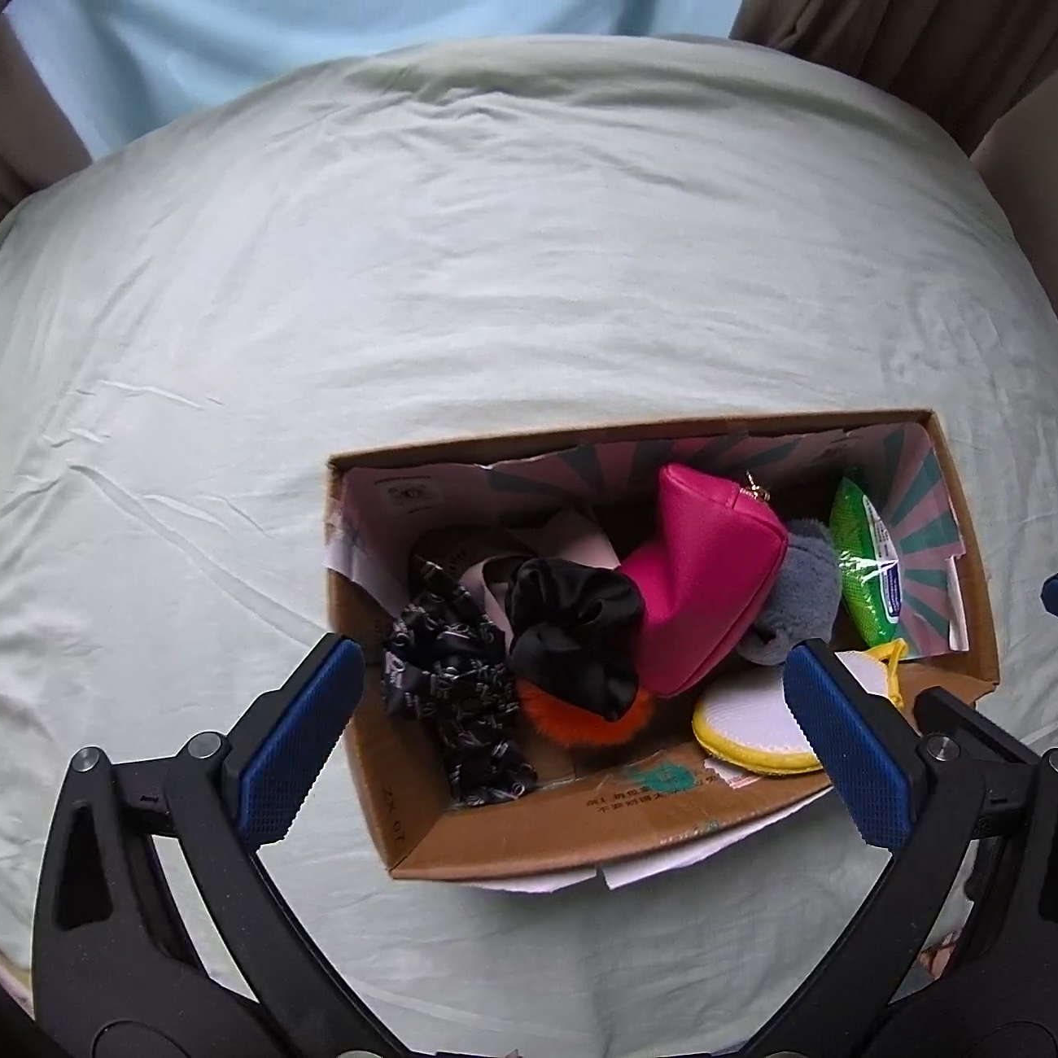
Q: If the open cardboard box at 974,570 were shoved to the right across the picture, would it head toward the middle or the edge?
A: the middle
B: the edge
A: B: the edge
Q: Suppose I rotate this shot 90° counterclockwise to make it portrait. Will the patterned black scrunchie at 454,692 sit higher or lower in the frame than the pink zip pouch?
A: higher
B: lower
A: B: lower
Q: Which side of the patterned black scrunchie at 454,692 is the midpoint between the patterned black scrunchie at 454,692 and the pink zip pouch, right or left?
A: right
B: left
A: A: right
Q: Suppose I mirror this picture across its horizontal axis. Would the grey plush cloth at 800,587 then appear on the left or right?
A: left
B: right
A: B: right
